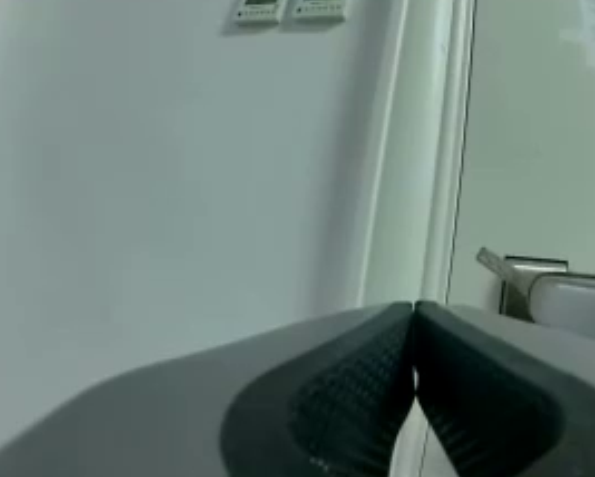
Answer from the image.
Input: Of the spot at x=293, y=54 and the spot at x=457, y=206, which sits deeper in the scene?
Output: The spot at x=293, y=54.
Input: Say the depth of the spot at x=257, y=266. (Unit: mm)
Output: About 449mm.
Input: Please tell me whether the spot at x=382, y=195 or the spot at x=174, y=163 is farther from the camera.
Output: The spot at x=174, y=163.
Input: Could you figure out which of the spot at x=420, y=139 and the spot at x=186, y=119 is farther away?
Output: The spot at x=186, y=119.
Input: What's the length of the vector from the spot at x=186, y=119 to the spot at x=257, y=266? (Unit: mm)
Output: About 262mm.
